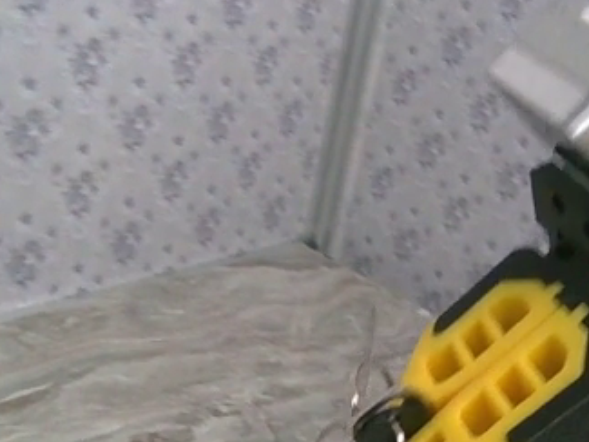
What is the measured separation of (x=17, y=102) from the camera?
64.6cm

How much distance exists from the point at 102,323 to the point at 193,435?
184 millimetres

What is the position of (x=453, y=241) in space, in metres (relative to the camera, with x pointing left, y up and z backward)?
(-0.201, -0.027, -0.891)

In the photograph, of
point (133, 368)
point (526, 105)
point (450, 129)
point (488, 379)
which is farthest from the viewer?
point (450, 129)

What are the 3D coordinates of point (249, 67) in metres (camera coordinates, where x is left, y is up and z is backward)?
(0.051, 0.175, -0.832)

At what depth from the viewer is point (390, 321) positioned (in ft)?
2.593

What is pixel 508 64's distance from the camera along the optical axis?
171 mm

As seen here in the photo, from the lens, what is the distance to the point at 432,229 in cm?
91.0

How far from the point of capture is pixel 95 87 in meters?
0.697

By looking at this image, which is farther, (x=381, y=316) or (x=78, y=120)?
(x=381, y=316)

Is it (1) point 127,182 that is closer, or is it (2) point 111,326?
(2) point 111,326

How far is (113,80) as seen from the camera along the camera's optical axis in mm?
710

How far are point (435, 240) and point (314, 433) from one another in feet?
1.301

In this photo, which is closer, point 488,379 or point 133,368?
point 488,379

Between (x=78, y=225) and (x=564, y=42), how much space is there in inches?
25.33

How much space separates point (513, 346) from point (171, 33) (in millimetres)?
622

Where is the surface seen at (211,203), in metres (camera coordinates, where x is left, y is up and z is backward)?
(0.099, 0.020, -0.863)

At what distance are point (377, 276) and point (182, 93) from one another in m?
0.379

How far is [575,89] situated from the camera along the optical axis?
14.9cm

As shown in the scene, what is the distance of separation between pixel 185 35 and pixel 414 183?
0.346m

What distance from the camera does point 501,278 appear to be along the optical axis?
0.204m

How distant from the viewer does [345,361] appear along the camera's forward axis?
0.694m

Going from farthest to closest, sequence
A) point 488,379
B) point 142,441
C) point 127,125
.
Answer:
1. point 127,125
2. point 142,441
3. point 488,379
